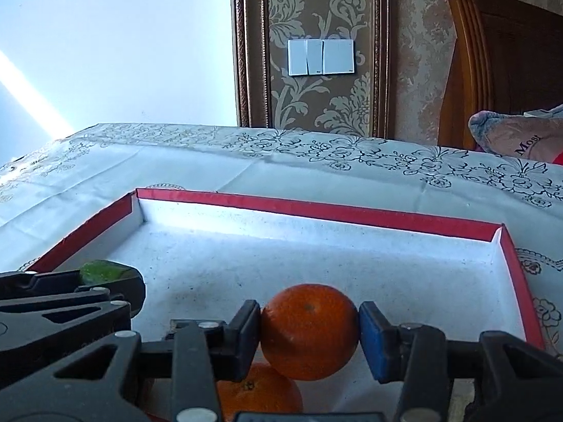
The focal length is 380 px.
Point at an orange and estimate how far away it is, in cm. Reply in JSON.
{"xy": [310, 331], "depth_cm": 12.7}
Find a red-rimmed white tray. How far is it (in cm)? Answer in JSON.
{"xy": [205, 253], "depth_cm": 29.5}
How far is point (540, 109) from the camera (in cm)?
113.4
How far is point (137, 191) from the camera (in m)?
0.323
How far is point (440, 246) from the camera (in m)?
0.274
